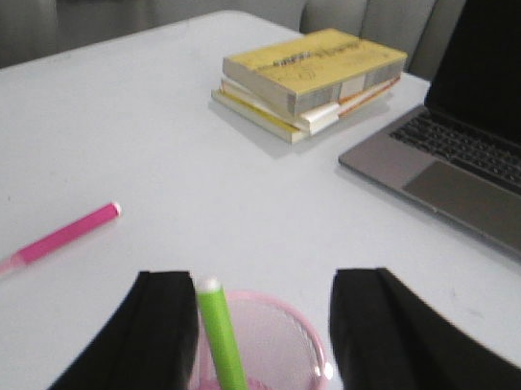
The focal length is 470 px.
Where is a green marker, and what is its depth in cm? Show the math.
Position in the image: (211, 296)
Opposite edges: (211, 353), (237, 346)
Size in pixels = sqrt((237 - 211)^2 + (353 - 346)^2) = 27 px
True size: about 1.5 cm
Distance from the camera = focal length * true size / size in pixels = 470 * 1.5 / 27 = 26.1 cm
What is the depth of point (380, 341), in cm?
8.9
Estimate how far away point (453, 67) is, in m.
0.624
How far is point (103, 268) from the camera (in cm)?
41.1
